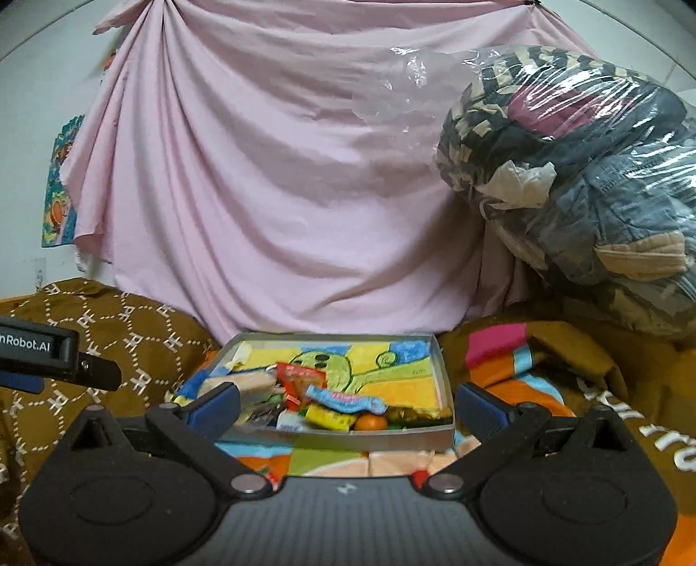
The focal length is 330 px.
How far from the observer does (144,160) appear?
577 millimetres

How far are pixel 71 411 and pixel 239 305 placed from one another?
356 mm

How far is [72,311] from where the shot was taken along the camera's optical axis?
1.395ft

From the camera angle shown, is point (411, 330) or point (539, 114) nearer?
point (539, 114)

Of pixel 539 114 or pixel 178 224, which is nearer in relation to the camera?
pixel 539 114

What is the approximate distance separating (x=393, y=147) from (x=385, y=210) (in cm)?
13.0

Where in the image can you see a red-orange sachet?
(300,379)

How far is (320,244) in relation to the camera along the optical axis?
61.1cm

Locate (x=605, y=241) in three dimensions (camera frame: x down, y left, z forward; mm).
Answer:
(-53, -297, 306)

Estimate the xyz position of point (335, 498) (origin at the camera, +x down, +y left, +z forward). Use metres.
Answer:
(0.037, 0.002, 0.050)

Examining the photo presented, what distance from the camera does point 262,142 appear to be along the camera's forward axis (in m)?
0.606

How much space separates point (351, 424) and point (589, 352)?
30.9 cm

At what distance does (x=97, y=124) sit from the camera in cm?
57.7

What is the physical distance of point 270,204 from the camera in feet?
2.025

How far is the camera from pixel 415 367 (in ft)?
1.688

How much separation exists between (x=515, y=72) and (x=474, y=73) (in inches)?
2.75

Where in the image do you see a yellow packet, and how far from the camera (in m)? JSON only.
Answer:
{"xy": [330, 418], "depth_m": 0.343}

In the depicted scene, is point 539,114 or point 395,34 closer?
point 539,114

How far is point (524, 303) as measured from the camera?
567 mm
